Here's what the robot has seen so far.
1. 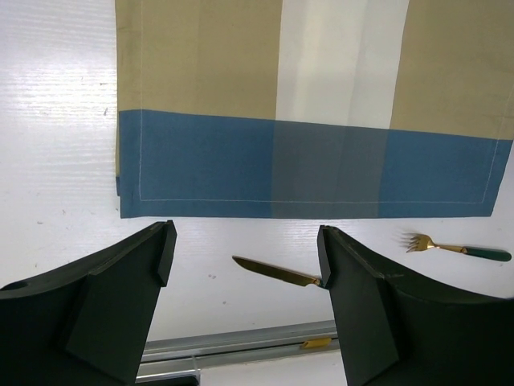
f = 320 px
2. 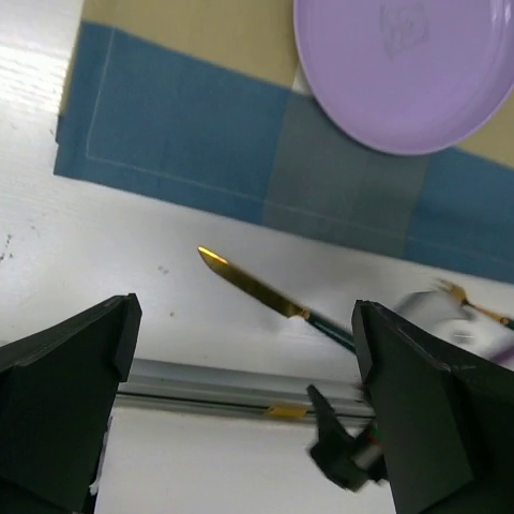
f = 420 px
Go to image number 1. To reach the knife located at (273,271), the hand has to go right.
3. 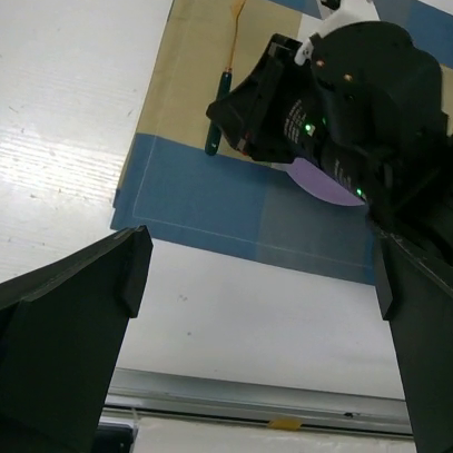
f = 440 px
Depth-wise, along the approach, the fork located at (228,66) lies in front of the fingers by 35 cm.
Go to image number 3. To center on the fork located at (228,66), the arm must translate left.
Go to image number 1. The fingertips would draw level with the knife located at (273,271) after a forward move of 9 cm.
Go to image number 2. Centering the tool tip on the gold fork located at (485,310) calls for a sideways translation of 23 cm right.
